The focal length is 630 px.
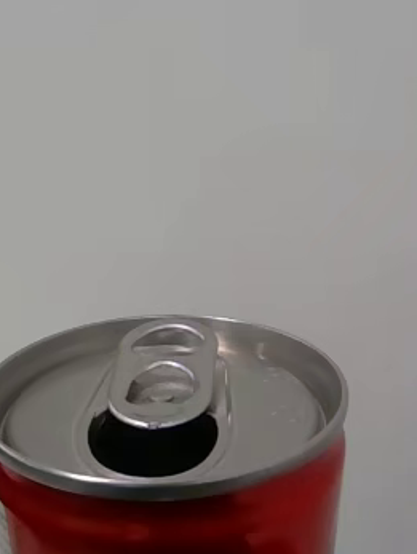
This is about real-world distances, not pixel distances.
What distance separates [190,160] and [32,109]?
0.392 ft

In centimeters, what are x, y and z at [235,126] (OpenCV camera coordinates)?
(1.0, -5.6, 24.7)

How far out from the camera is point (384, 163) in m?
0.21

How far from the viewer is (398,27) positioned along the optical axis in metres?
0.20

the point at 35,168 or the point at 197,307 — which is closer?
the point at 197,307

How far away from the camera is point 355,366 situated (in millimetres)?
228

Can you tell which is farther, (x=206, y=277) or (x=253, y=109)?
(x=206, y=277)

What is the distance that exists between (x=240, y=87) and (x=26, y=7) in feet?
0.48

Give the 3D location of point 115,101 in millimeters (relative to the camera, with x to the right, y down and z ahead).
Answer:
(-42, -78, 292)

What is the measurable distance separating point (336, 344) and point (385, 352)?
0.064ft

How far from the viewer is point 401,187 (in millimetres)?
205

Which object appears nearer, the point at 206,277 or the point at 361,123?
the point at 361,123

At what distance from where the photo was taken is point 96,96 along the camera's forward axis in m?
0.30

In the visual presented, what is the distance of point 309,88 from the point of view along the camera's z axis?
0.730ft

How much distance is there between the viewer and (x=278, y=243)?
243 mm

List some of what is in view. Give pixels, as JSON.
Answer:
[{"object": "can", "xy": [166, 546]}]

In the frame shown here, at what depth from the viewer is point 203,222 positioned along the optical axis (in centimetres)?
26.8

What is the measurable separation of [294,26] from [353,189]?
0.06m
